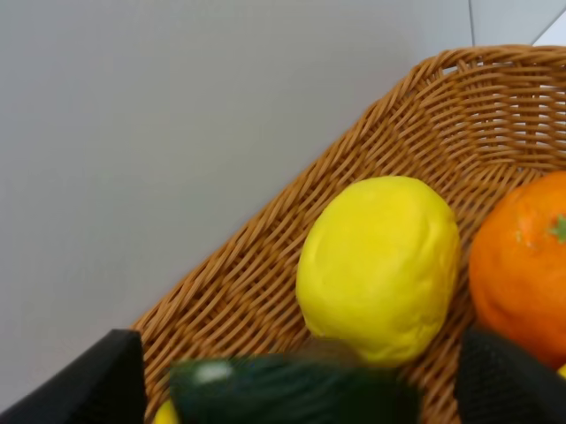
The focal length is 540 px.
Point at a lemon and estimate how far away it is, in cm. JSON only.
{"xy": [380, 255], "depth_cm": 19.4}
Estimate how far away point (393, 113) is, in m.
0.275
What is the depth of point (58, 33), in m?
0.175
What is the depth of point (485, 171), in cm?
28.5
